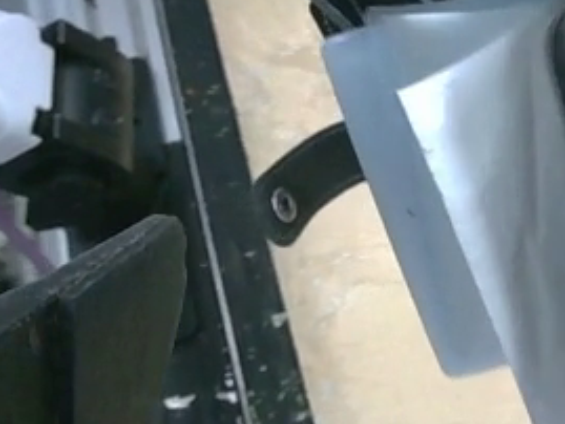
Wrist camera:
<question>Which one is closer to the lens, the surface at 80,61 or the surface at 19,383, in this image?</question>
<answer>surface at 19,383</answer>
<question>Let me know the depth of the surface at 343,43. (in centimetres) Digits only.</question>
<answer>16.5</answer>
<question>I want to know how far the surface at 108,51 is from the camera. (in centimetres) Digits only.</question>
<answer>44.8</answer>
